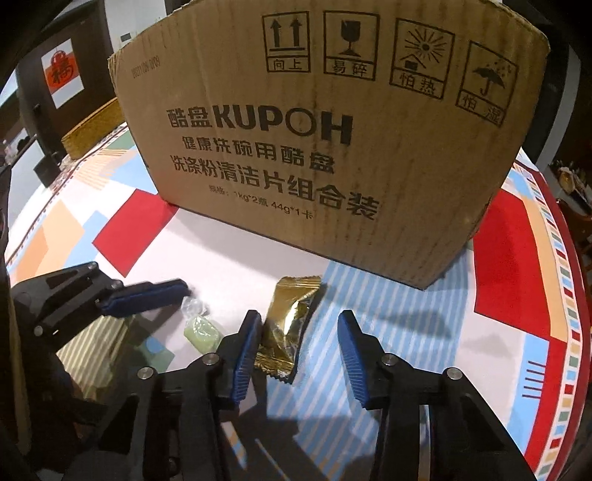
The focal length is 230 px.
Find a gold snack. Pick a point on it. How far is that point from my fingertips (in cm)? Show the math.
Where the fingertips would meet: pixel (301, 317), depth ≈ 12.9 cm
Gold snack: pixel (284, 324), depth ≈ 11.5 cm
Forward = object depth − fingertip depth = 11.5 − 12.9 = -1.4 cm
Right of the fingertips ≈ -0.9 cm
Down from the fingertips ≈ 0.0 cm
Straight-line distance = √(forward² + right² + down²) = √((-1.4)² + (-0.9)² + 0.0²) = 1.7 cm
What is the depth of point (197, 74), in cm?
6.9
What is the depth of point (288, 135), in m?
0.083
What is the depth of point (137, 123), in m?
0.109
